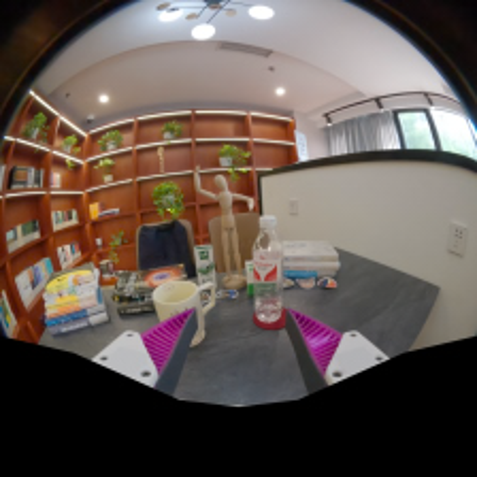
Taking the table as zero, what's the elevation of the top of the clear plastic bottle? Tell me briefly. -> Its top is 0.217 m up.
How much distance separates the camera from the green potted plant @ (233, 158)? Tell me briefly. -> The camera is 2.296 m from the green potted plant @ (233, 158).
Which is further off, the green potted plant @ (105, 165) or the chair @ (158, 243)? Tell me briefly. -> It's the green potted plant.
